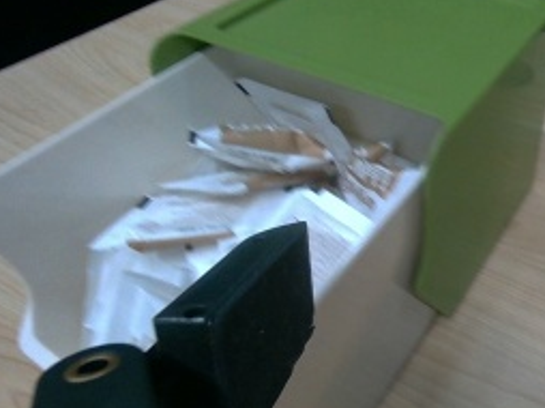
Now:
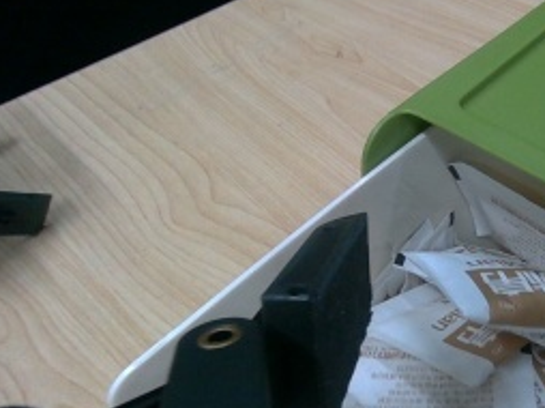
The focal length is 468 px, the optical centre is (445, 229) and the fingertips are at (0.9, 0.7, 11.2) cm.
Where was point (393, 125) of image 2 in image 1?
[171, 45]
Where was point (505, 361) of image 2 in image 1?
[264, 189]
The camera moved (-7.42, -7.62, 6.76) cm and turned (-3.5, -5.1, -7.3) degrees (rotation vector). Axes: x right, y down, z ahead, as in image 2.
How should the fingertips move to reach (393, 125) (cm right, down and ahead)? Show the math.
Match in image 1: (171, 45)
Lens distortion: small
With the camera's turn undone = (171, 45) rotated by (3.5, 5.1, 7.3) degrees = (244, -10)
Parallax in x = 244 - 393 = -149 px
Pixels from centre = 244 - 445 = -201 px
Depth = (focal length · move right - pixels from centre · move ahead) / parallax = (468 · (-7.42) - (-201) · 6.76) / (-149) = (-3472.56 - (-1358.76)) / (-149) = -2113.8 / (-149) = 14.2 cm
Right of the camera = (x - centre x) · depth / focal length = (393 - 445) · 14.2 / 468 = -1.6 cm
Down from the camera = (y - centre y) · depth / focal length = (125 - 229) · 14.2 / 468 = -3.2 cm
From the fingertips = (right, down, depth) - fingertips = (-1.6, -3.2, 14.2) - (0.9, 0.7, 11.2) = (-2.5, -3.9, 3.0) cm
Would closing now pinch that exact spot? no
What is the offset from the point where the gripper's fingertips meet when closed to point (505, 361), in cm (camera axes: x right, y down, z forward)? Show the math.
Match in image 1: (264, 189)
Lens distortion: small
With the camera's turn undone = (264, 189) rotated by (3.5, 5.1, 7.3) degrees = (317, 142)
Parallax in y = 142 - 361 = -219 px
Pixels from centre = 142 - 229 = -87 px
Depth = (focal length · move down - pixels from centre · move ahead) / parallax = (468 · (-7.62) - (-87) · 6.76) / (-219) = (-3566.16 - (-588.12)) / (-219) = -2978.04 / (-219) = 13.6 cm
Right of the camera = (x - centre x) · depth / focal length = (505 - 445) · 13.6 / 468 = 1.7 cm
Down from the camera = (y - centre y) · depth / focal length = (361 - 229) · 13.6 / 468 = 3.8 cm
From the fingertips = (right, down, depth) - fingertips = (1.7, 3.8, 13.6) - (0.9, 0.7, 11.2) = (0.8, 3.1, 2.4) cm
Would closing now pinch that exact spot? no
